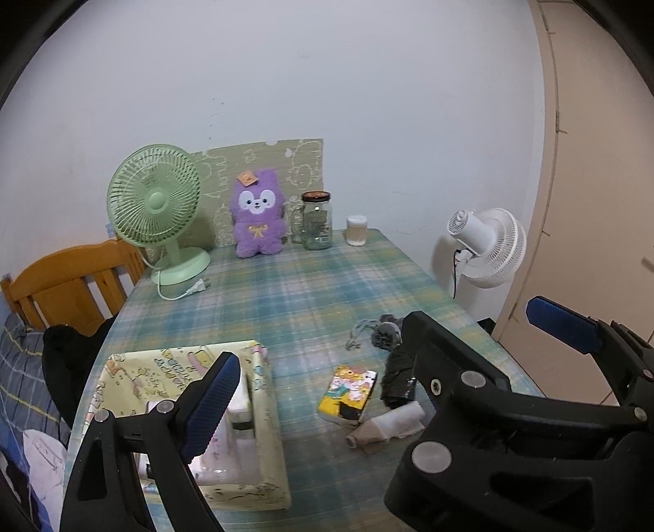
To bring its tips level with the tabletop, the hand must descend 177 mm.
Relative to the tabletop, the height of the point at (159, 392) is 37 mm.
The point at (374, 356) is 0 mm above the tabletop.
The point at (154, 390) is 42 mm above the tabletop.
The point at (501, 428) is 230 mm above the tabletop.
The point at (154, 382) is 57 mm above the tabletop.
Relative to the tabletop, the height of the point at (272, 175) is 189 mm.
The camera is 278 mm above the tabletop.
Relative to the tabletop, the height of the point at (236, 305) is 0 mm.
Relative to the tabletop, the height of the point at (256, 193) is 154 mm.
